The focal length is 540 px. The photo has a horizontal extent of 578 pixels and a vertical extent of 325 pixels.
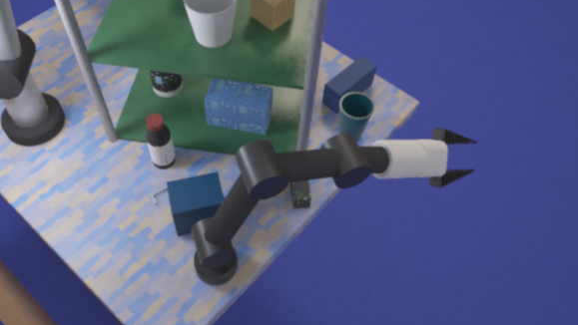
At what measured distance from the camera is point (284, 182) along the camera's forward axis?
2.425ft

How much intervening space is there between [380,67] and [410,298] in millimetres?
940

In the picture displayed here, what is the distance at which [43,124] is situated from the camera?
106.6cm

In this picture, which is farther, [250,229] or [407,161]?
[250,229]

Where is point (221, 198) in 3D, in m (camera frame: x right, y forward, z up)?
(-0.117, 0.936, -0.063)

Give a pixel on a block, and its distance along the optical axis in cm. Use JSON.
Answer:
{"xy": [348, 82], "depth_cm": 113.0}

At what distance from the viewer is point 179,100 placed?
1149 millimetres

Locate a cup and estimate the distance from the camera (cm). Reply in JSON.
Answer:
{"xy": [354, 109], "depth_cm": 110.5}

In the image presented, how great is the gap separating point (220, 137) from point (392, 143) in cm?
39.5

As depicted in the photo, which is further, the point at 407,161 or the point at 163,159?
the point at 163,159

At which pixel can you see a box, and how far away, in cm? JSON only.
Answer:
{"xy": [239, 106], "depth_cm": 104.8}

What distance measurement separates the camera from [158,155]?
1.021 meters

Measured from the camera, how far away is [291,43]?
943 mm

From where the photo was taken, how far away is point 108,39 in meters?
0.926

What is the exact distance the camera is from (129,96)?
114.8 cm

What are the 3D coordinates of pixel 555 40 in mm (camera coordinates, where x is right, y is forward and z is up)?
(1125, 2308, 517)

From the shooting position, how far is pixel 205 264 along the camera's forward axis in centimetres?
86.5

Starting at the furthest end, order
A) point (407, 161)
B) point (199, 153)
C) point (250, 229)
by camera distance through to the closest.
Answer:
1. point (199, 153)
2. point (250, 229)
3. point (407, 161)

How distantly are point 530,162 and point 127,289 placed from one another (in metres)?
1.541

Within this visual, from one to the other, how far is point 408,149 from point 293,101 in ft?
1.225
